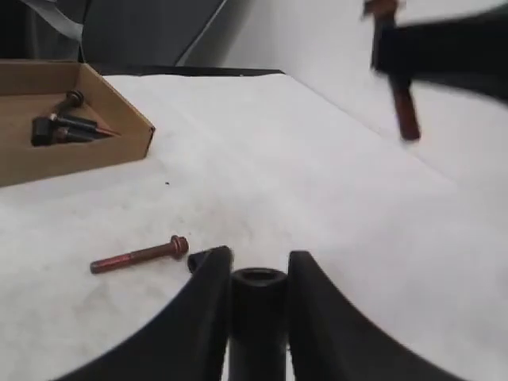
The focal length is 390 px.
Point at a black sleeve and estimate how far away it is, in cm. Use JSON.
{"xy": [258, 298], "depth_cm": 10.0}
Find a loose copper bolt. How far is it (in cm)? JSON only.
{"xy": [139, 255], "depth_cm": 30.6}
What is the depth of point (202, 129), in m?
0.526
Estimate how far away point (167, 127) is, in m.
0.501
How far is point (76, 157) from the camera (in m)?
0.351
